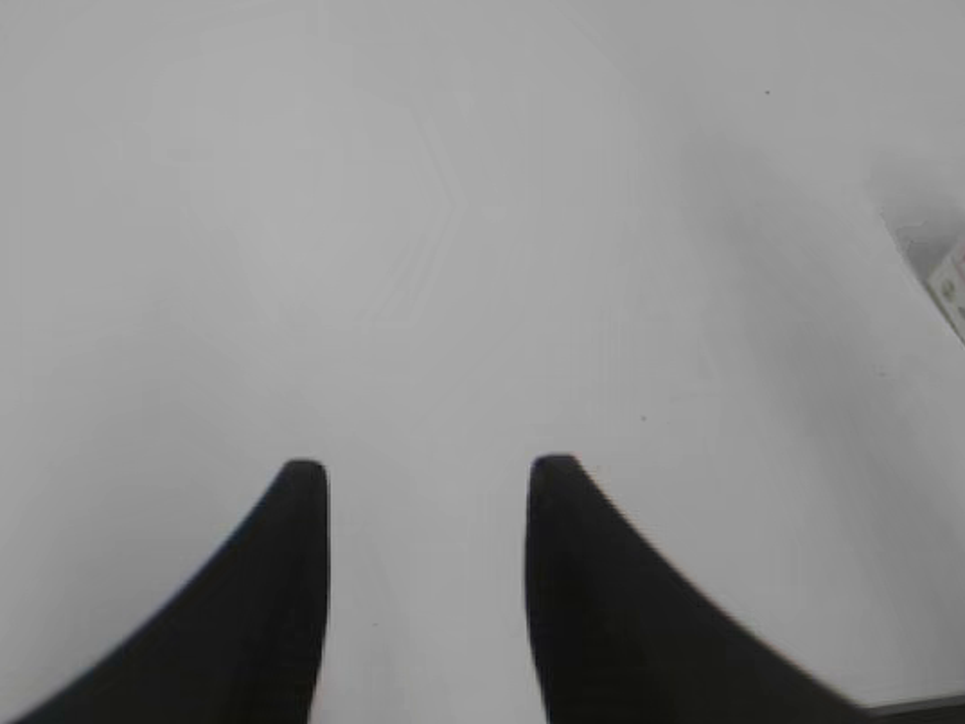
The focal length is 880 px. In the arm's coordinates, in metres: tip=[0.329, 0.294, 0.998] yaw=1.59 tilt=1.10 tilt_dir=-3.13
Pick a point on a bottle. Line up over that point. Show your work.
Bottle: at (964, 277)
Going straight down, the gripper lands: below the image
Error right in the image: about 0.277 m
Error up in the image: about 0.243 m
Image right, in the arm's axes = (cos(yaw), sin(yaw)) = (cos(1.59), sin(1.59)) = (-0.019, 1.000)
Image up, in the arm's axes = (-sin(yaw), cos(yaw)) = (-1.000, -0.019)
Move = error right * image right + error up * image up = 0.277 * (-0.019, 1.000) + 0.243 * (-1.000, -0.019) = (-0.248, 0.272) m
New position = tip + move = (0.329, 0.294) + (-0.248, 0.272) = (0.081, 0.566) m
Length of the move = sqrt((-0.248)^2 + 0.272^2) = 0.368 m
Lined up before moving (within 0.02 m)? 0.368 >= 0.02, so no
